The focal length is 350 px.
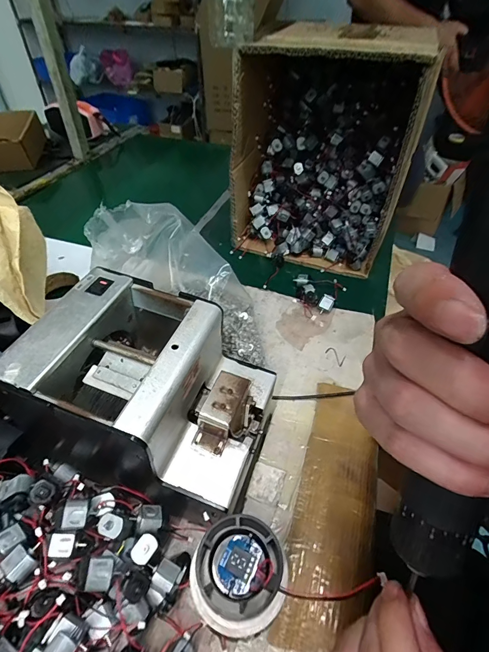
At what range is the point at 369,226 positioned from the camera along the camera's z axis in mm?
534

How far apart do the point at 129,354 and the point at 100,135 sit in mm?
947

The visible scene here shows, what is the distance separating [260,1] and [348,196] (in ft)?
6.975

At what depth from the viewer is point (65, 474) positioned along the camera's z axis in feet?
0.932

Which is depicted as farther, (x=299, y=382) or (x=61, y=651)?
(x=299, y=382)

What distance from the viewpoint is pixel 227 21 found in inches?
21.35

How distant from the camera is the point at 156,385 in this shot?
0.228 metres

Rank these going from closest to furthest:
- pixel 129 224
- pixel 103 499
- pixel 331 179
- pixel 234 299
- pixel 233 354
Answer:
pixel 103 499, pixel 129 224, pixel 233 354, pixel 234 299, pixel 331 179

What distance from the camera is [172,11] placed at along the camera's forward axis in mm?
2122

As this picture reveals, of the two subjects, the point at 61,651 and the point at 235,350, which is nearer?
the point at 61,651

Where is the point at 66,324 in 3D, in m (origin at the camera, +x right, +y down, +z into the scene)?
(-0.132, -0.001, 0.258)

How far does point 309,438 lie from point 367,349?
0.494 feet

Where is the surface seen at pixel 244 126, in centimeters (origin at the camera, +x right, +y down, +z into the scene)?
(0.0, -28.4, 49.2)

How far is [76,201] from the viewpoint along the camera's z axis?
0.987 meters

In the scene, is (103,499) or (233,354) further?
(233,354)

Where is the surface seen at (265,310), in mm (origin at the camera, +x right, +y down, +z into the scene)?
(29, -22, 487)

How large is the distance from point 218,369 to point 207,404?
0.057m

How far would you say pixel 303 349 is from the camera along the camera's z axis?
443 millimetres

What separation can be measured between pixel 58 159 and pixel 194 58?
1.856 metres

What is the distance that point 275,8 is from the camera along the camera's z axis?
6.194ft

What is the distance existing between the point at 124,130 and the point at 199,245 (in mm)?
844

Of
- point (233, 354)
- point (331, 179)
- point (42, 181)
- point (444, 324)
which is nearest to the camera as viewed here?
point (444, 324)

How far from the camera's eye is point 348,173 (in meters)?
0.540
